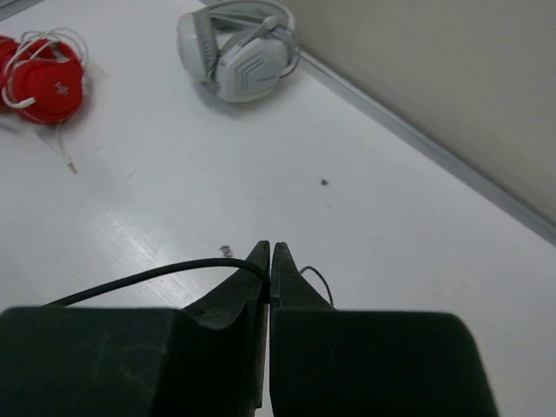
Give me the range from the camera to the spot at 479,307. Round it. It's roughly 17 inches from the lens.
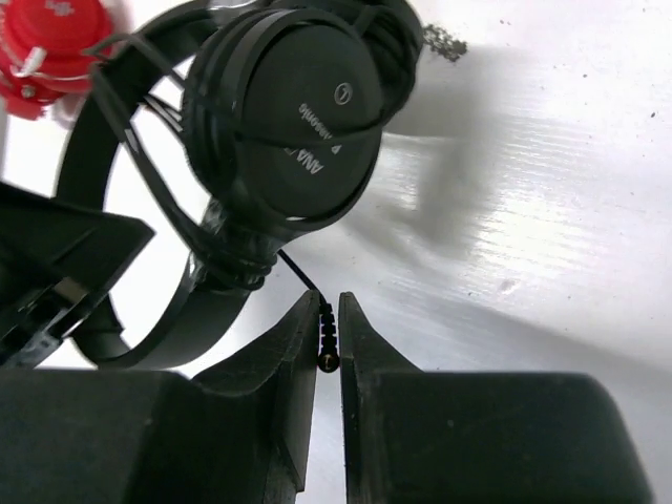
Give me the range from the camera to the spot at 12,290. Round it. It's roughly 5 inches from the lens.
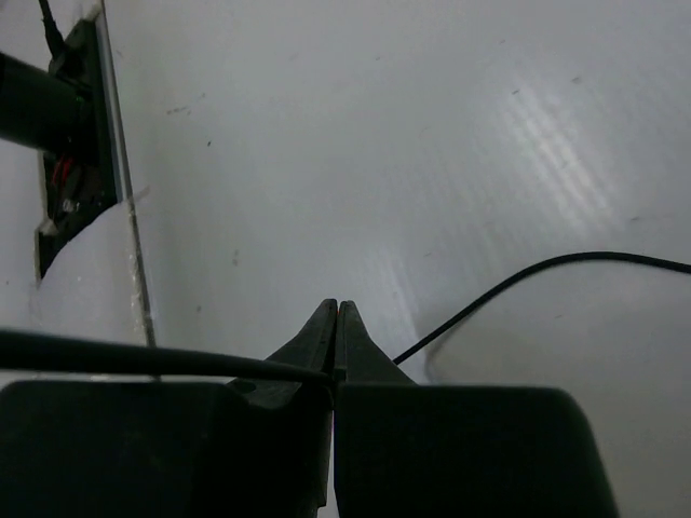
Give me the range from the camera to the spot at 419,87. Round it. It's roughly 7 inches from the lens.
